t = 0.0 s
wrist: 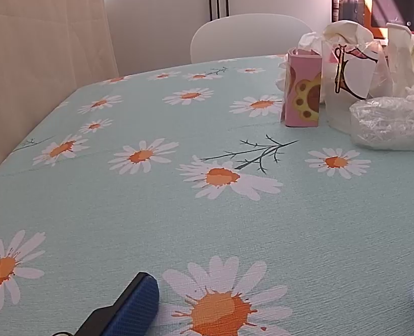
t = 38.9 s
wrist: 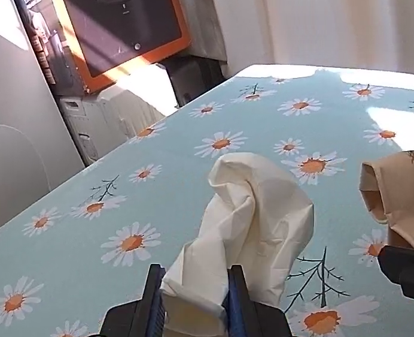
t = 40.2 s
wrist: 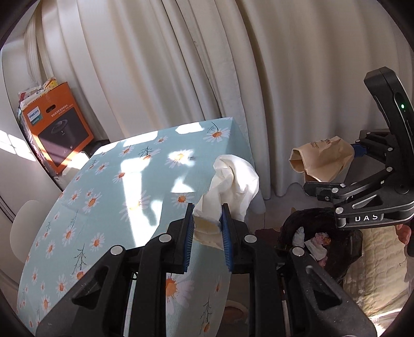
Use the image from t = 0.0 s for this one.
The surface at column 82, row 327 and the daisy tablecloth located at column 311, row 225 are 11.3 centimeters apart.
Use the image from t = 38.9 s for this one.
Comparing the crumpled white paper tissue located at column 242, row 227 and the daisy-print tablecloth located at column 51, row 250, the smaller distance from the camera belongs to the crumpled white paper tissue.
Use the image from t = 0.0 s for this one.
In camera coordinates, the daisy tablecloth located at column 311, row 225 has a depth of 14.4 centimeters.
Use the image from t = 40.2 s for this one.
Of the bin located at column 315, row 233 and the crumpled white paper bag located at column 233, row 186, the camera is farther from the bin.
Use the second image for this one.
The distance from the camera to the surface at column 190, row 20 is 126.0 centimeters.
